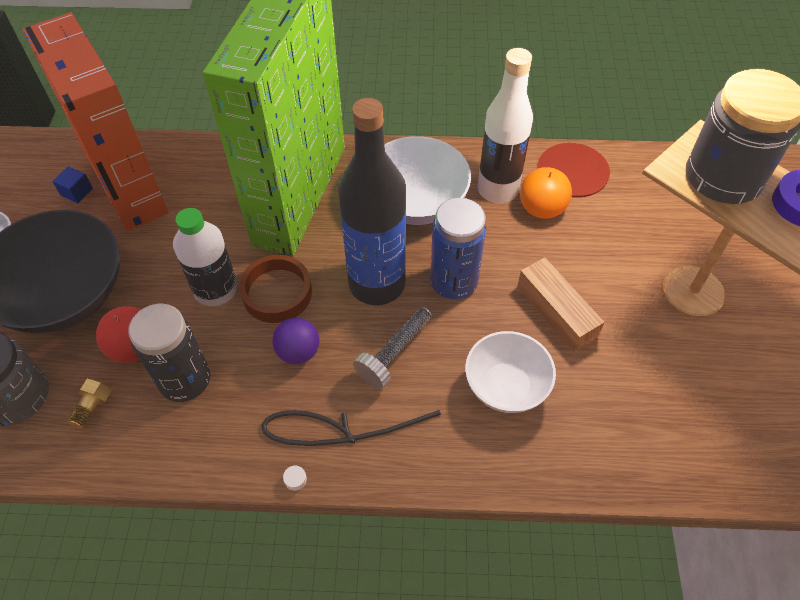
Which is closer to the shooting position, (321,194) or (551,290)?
(551,290)

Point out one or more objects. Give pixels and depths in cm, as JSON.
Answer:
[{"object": "box", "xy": [97, 118], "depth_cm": 87.7}, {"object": "cube", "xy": [72, 184], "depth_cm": 103.9}]

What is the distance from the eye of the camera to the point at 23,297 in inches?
38.04

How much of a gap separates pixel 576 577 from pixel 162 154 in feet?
3.866

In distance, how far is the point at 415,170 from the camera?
1077mm

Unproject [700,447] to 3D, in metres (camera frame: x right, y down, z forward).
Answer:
(0.346, 0.170, 0.858)

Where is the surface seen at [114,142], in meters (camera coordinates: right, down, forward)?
(-0.351, -0.193, 0.914)

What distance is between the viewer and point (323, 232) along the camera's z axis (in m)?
1.032

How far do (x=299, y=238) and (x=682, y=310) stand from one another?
0.511 metres

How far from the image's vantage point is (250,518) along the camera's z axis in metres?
1.645

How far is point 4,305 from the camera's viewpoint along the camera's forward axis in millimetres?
941

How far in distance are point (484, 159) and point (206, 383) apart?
467 millimetres

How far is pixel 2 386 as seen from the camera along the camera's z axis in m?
0.814

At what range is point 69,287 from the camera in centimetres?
97.8

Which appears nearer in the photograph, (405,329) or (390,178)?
(390,178)

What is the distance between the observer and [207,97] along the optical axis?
2383mm

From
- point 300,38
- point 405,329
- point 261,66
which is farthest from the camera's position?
point 405,329

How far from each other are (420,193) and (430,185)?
20 mm
